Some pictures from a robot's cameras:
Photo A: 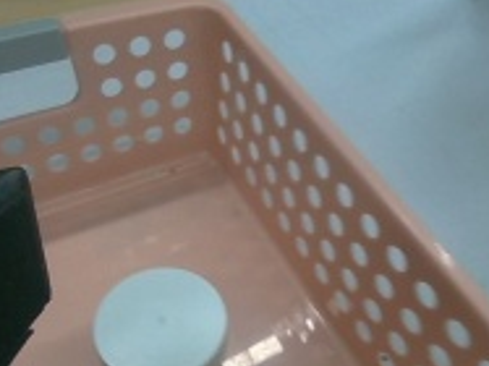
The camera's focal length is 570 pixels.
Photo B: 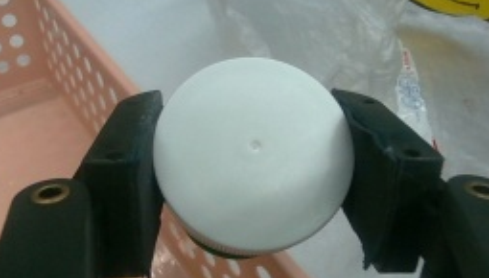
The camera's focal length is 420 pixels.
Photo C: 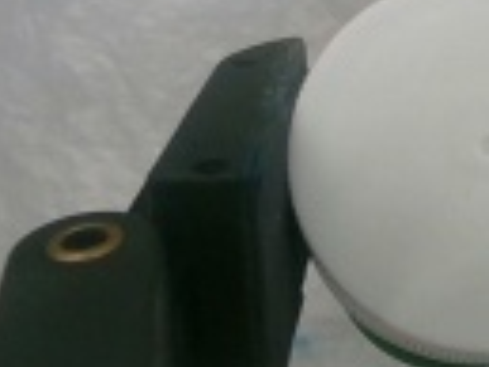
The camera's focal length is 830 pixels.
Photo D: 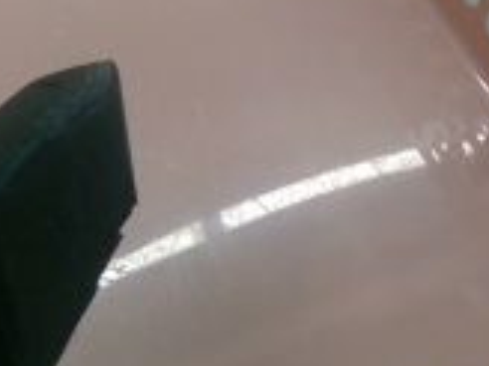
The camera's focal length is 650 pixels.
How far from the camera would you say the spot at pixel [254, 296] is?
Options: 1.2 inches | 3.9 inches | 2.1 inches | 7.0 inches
7.0 inches
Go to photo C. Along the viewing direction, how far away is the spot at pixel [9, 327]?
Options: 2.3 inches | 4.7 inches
2.3 inches
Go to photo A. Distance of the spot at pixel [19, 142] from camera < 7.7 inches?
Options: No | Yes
No
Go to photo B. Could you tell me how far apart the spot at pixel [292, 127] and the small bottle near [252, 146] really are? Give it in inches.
0.3 inches
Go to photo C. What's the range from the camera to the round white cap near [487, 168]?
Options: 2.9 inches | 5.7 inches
2.9 inches
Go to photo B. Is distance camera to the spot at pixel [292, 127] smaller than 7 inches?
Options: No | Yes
Yes
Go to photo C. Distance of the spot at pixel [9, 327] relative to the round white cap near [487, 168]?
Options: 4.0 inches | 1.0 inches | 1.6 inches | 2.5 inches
1.6 inches
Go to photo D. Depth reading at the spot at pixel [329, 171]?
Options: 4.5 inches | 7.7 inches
7.7 inches
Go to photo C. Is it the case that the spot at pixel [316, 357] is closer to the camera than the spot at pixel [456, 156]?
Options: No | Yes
No
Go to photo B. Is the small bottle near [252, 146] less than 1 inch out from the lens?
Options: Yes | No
No
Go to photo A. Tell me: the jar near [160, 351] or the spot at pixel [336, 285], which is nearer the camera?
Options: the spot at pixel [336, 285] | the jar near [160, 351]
the jar near [160, 351]
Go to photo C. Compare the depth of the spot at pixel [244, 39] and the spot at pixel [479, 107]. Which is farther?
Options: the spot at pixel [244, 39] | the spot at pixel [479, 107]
the spot at pixel [244, 39]
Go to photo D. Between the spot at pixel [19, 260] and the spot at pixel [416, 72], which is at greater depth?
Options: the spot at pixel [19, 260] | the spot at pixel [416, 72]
the spot at pixel [416, 72]
